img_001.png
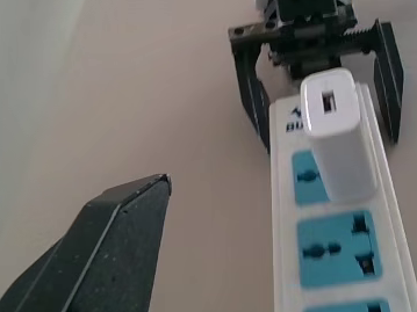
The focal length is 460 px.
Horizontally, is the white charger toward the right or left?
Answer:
Right.
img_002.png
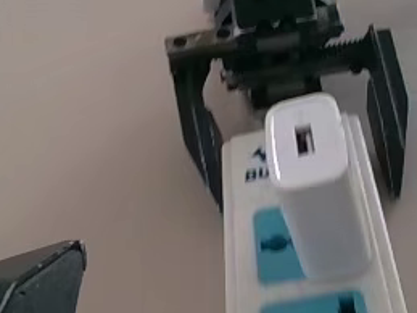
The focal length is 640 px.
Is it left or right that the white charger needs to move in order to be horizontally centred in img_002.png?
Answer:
Left.
